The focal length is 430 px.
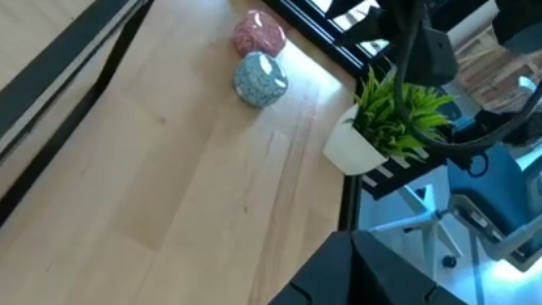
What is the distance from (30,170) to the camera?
1.103 feet

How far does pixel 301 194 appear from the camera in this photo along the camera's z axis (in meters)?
0.500

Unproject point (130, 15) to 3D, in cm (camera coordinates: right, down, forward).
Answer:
(-8.3, -8.2, 26.5)

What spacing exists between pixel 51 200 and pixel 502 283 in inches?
101.92

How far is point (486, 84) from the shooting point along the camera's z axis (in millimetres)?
3416

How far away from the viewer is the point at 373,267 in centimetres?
7.9

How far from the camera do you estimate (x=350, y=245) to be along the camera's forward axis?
0.303 ft

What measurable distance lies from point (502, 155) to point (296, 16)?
4.927 ft

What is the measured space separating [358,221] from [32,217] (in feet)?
1.228

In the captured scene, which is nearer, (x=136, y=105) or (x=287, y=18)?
(x=136, y=105)

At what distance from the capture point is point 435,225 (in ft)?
6.282

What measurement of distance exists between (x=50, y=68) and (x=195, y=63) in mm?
327

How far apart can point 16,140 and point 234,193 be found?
10.60 inches

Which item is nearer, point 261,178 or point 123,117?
point 123,117

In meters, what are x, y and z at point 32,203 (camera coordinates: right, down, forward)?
(-0.175, 0.038, 0.325)

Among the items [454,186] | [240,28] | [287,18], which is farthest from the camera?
[454,186]

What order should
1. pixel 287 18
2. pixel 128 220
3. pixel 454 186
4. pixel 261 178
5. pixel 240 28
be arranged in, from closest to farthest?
pixel 128 220 → pixel 261 178 → pixel 240 28 → pixel 287 18 → pixel 454 186

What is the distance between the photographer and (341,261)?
82 millimetres

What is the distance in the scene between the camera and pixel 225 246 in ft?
1.323

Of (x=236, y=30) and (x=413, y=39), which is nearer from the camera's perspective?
(x=413, y=39)

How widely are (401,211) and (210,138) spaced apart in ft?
5.594

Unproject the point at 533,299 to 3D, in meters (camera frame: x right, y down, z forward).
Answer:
(1.635, 0.912, 2.446)

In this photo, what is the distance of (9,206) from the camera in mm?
315
